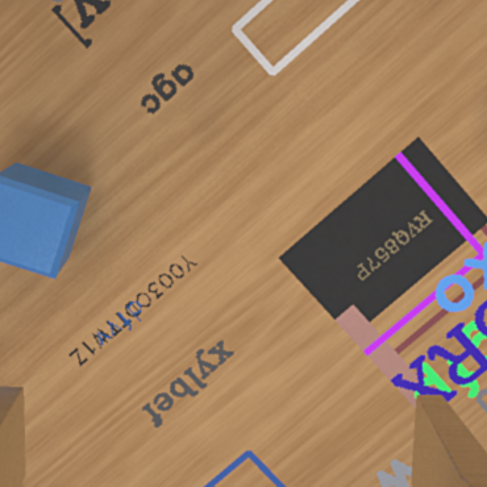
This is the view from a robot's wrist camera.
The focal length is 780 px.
Tell me the along-axis distance from the gripper's tips to the block at (32,219). (in cm)
6.2cm
Is the spot at (203,71) inside 4.8cm of the manipulator's finger tips? Return a boolean.
False
Determine the vertical component, in the gripper camera image, of the block at (32,219)'s offset from the gripper's pointing line. (in cm)
Up by 2.4cm
